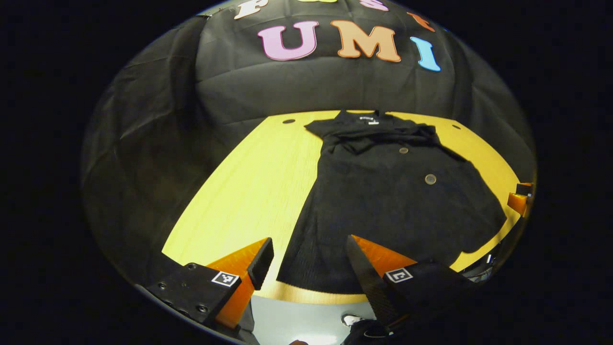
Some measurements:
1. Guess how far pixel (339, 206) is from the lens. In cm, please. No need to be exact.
20 centimeters
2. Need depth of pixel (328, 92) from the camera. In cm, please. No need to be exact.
63 centimeters
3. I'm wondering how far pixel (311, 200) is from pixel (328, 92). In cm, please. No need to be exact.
64 centimeters
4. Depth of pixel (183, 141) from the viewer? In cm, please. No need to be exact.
50 centimeters
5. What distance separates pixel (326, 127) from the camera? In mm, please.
431 millimeters
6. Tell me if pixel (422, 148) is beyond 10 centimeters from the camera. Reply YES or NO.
YES
